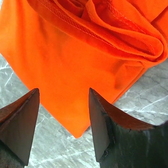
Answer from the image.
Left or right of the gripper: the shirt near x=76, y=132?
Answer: Right.
